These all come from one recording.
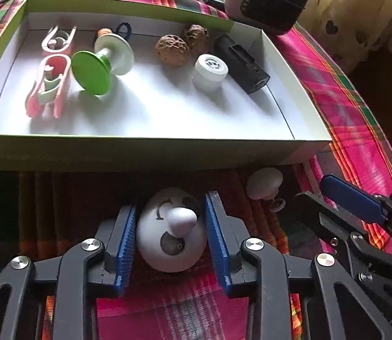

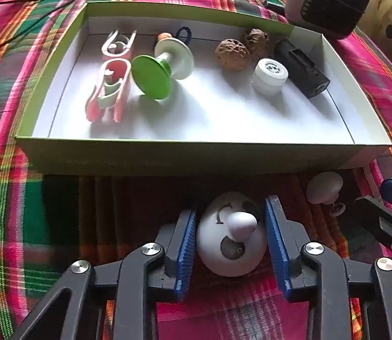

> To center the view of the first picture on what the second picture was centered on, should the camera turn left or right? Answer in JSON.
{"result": "left"}
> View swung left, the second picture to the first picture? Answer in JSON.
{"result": "no"}
